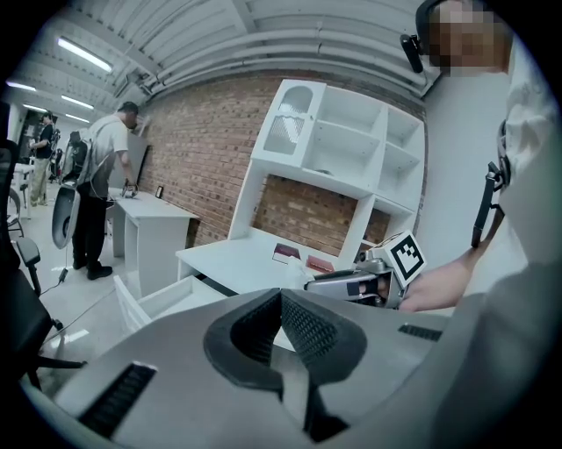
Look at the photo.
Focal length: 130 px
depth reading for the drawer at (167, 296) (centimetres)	37.9
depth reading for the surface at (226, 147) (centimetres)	111.4
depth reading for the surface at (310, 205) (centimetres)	98.2
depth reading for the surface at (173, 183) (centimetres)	128.3
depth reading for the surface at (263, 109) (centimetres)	102.6
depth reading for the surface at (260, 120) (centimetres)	103.7
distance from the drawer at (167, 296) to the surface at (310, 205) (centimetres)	98.7
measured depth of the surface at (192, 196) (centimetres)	121.9
